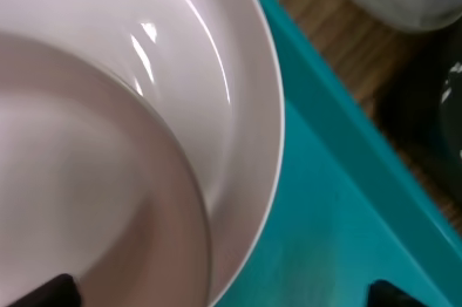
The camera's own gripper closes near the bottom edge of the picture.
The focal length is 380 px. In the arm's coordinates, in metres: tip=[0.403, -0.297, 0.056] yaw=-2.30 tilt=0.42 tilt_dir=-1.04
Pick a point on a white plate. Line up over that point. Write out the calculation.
White plate: pixel (150, 11)
Spot straight below the gripper: (205, 248)
Error right in the image ≈ -0.019 m
Error up in the image ≈ 0.085 m
Image right, in the arm's axes = (cos(yaw), sin(yaw)) = (cos(-2.30), sin(-2.30)) = (-0.666, -0.746)
Image up, in the arm's axes = (-sin(yaw), cos(yaw)) = (0.746, -0.666)
Move = error right × image right + error up × image up = -0.019 × (-0.666, -0.746) + 0.085 × (0.746, -0.666) = (0.076, -0.042) m
Target = tip + move = (0.403, -0.297) + (0.076, -0.042) = (0.479, -0.339) m
Length of the move = √(0.076² + (-0.042)²) = 0.087 m
Lined up before moving (within 0.02 m)? 0.087 ≥ 0.02, so no
